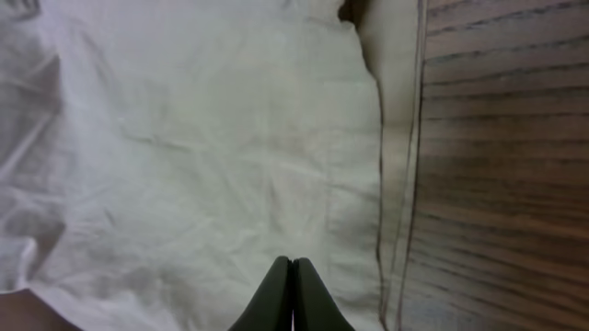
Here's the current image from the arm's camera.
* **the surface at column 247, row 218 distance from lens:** 199 mm.
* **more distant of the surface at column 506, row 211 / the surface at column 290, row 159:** The surface at column 290, row 159.
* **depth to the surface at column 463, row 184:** 134 mm.
